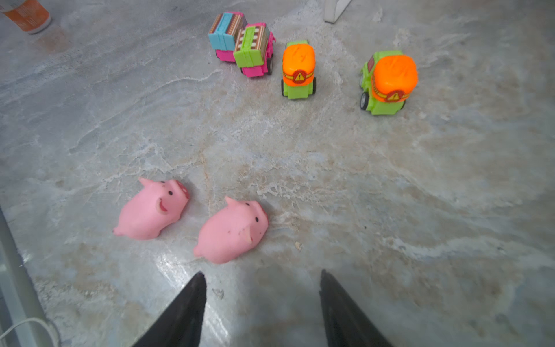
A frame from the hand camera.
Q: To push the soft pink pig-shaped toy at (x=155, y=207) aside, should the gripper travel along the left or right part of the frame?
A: Left.
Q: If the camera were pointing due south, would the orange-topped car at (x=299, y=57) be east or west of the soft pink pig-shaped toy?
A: West.
